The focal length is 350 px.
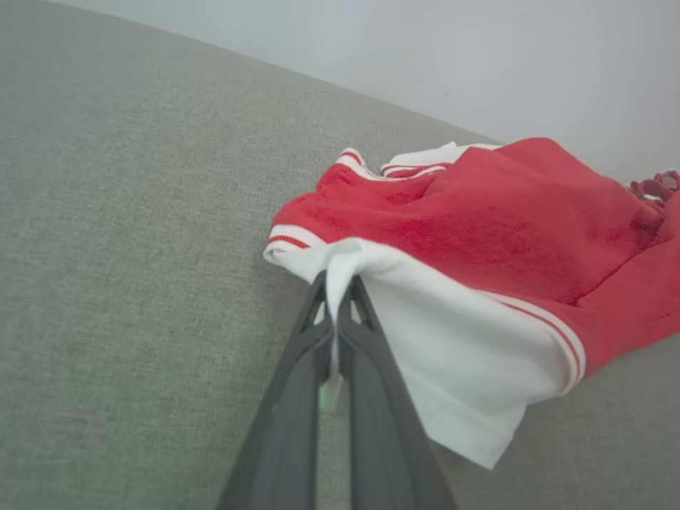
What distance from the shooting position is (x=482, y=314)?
0.397 feet

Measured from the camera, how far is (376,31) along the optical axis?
52.9 centimetres

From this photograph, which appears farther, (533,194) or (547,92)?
(547,92)

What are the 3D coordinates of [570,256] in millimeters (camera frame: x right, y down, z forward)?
(134, 1, 198)

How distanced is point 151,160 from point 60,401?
0.131m

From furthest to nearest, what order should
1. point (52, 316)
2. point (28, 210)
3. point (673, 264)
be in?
point (673, 264) → point (28, 210) → point (52, 316)

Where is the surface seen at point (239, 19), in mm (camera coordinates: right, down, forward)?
(-149, -350, 504)

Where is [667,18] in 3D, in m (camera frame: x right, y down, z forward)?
(0.522, -0.379, 0.527)

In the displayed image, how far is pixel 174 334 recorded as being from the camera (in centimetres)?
13.4

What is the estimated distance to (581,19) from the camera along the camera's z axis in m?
0.530

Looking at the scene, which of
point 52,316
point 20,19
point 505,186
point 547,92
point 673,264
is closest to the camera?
point 52,316

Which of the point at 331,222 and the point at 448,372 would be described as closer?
the point at 448,372

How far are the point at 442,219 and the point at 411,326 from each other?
0.072 metres

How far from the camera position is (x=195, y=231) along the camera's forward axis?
0.167 meters

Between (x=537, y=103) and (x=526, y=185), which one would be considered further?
(x=537, y=103)

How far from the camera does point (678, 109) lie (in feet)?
2.054

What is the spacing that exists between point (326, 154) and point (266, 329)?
0.481 ft

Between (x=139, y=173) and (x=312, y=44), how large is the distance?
45.8 cm

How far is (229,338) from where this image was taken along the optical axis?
0.462 ft

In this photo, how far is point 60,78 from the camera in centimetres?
21.7

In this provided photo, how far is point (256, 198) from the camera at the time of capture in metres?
0.194

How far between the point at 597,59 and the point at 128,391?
30.59 inches

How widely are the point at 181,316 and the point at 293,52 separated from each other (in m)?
0.527
